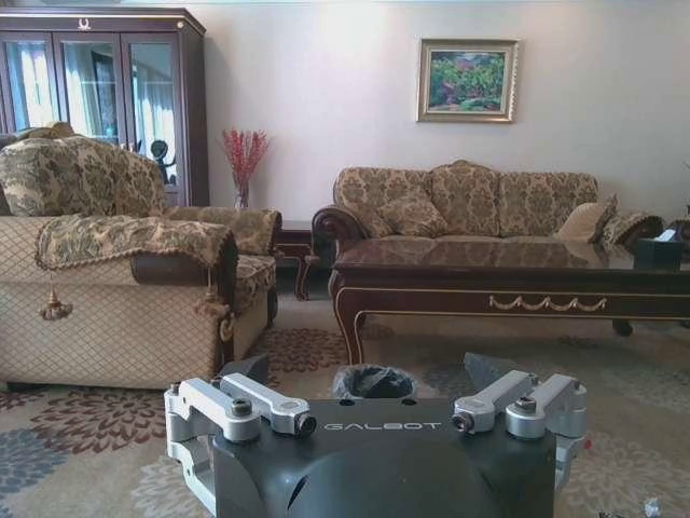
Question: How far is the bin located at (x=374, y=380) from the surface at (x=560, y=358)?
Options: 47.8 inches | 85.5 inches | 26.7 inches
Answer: 47.8 inches

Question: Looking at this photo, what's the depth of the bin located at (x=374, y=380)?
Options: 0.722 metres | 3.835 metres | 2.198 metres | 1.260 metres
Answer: 1.260 metres

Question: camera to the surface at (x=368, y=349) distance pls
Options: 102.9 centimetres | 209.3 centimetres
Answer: 209.3 centimetres

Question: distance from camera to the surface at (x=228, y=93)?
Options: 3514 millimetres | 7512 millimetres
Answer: 3514 millimetres

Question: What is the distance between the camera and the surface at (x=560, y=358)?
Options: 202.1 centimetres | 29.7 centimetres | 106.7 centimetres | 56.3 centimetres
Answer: 202.1 centimetres

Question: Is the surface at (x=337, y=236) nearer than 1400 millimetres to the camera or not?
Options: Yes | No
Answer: No

